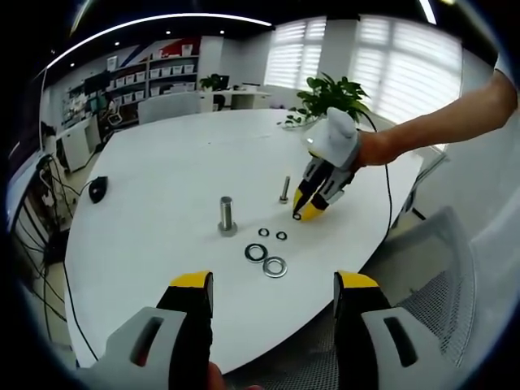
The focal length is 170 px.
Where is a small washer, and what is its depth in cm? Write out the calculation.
Location: (273, 259)
Opposite edges: (262, 266), (287, 266)
Span in the image = 287 - 262 = 25 px
True span ≈ 3.7 cm
Distance = focal length × true span / span in the image = 170 × 3.7 / 25 = 25.2 cm
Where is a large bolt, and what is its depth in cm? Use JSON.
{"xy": [226, 225], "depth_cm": 27.2}
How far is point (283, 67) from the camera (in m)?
2.901
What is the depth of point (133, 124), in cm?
286.8
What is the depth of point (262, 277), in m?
0.229
